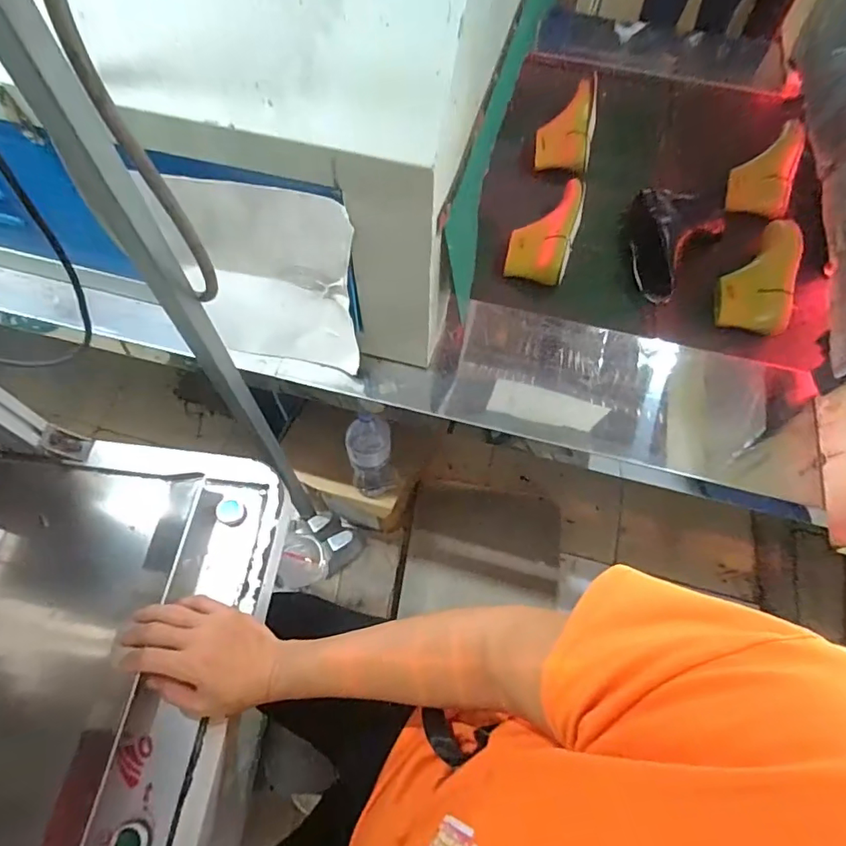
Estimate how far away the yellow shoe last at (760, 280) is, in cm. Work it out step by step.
Edges: (778, 219), (758, 334)
Real size ≈ 21.1 cm
Size in the image = √((778 - 758)² + (334 - 219)²) = 117 px
Focal length ≈ 520 px
Depth = focal length × real size / size in the image = 520 × 21.1 / 117 = 93.8 cm
